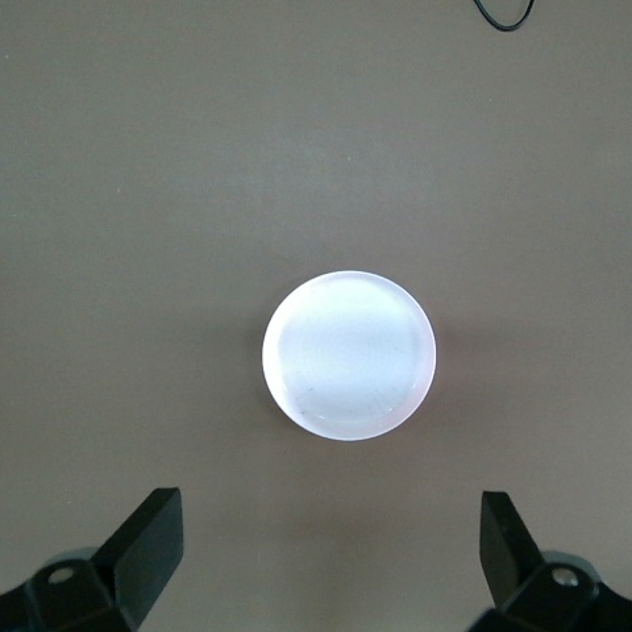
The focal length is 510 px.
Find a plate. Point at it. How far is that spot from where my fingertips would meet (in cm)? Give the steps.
Where the fingertips would meet: at (337, 503), depth ≈ 16.4 cm
Plate: at (348, 348), depth ≈ 56.0 cm
Forward = object depth - fingertip depth = 56.0 - 16.4 = 39.6 cm
Right of the fingertips ≈ -1.4 cm
Down from the fingertips ≈ -2.7 cm
Distance = √(forward² + right² + down²) = √(39.6² + (-1.4)² + (-2.7)²) = 39.7 cm
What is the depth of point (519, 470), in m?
0.591
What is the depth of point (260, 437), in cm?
57.0
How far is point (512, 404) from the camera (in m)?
0.580
